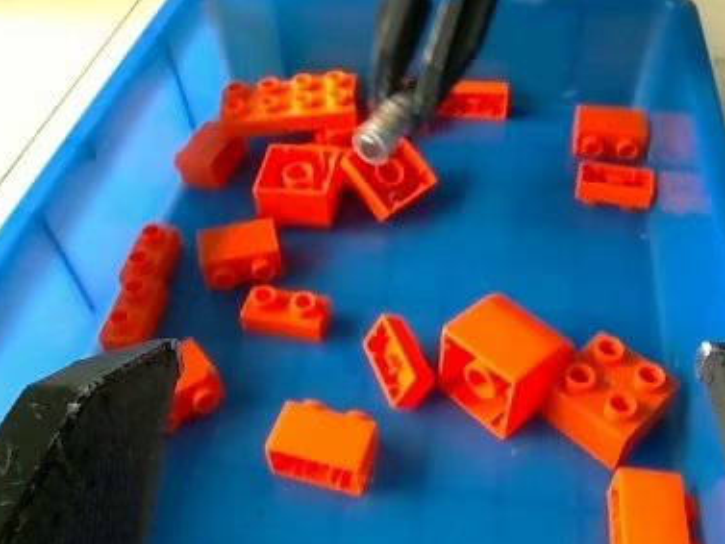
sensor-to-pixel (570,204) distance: 12.2 in
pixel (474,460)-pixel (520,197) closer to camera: pixel (474,460)
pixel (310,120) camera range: 13.0 in
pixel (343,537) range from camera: 8.6 in
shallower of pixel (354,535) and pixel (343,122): pixel (354,535)
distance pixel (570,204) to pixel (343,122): 4.0 in
